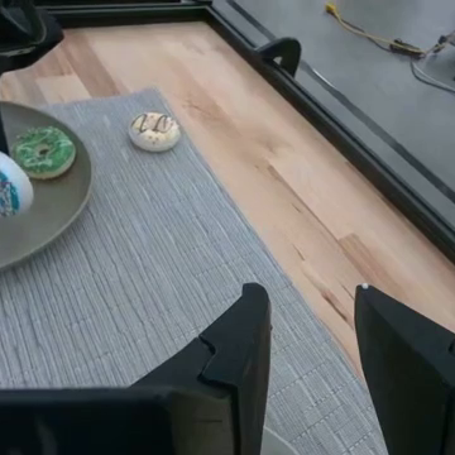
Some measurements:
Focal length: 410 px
> The small tan donut seen at (x=153, y=127) width? Measure in cm.
Roughly 4.9 centimeters.
> I need the actual distance from the small tan donut seen at (x=153, y=127) to the small green donut seen at (x=43, y=151), not the on-screen one. Measure in cm.
Best guess: 10.5 centimeters.
> Out of the small green donut seen at (x=43, y=151) and the small tan donut seen at (x=153, y=127), which one is the farther away?
Looks like the small tan donut.
